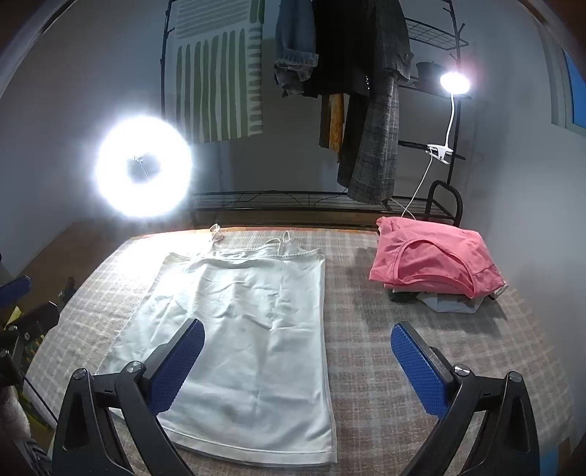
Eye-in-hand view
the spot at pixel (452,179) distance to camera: 53.3in.
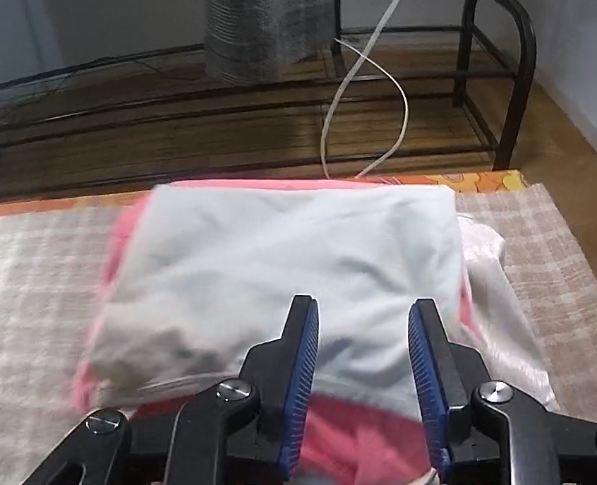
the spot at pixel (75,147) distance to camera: 43.1in.
